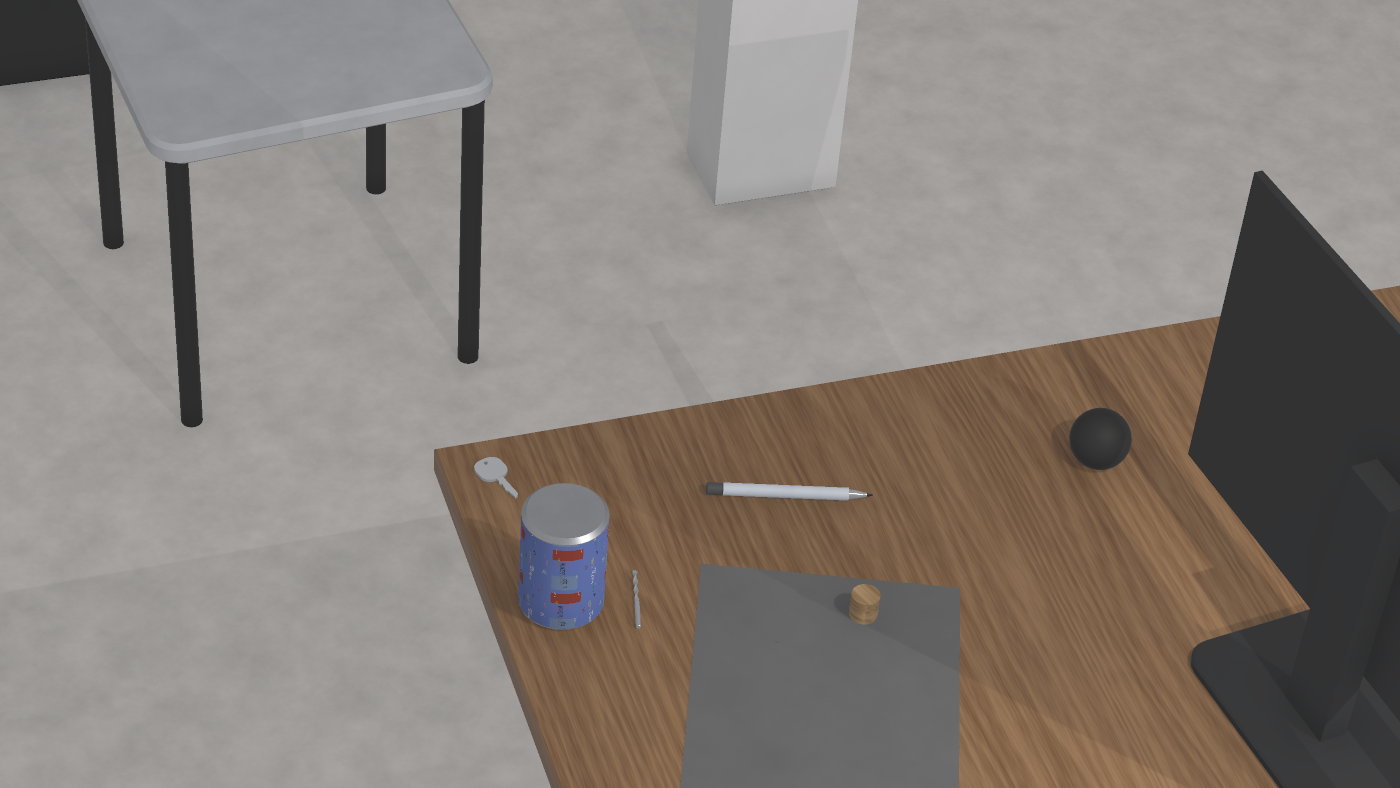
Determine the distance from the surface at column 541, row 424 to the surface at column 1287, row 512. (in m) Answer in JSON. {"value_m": 1.62}
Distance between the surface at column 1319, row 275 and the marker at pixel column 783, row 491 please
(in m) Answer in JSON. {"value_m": 0.55}
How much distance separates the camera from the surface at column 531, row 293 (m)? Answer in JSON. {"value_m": 4.27}
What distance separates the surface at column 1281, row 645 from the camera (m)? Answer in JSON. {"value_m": 2.69}
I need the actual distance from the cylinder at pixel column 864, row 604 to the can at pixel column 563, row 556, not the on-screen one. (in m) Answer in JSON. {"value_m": 0.27}
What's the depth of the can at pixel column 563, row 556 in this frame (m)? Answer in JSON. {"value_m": 2.60}
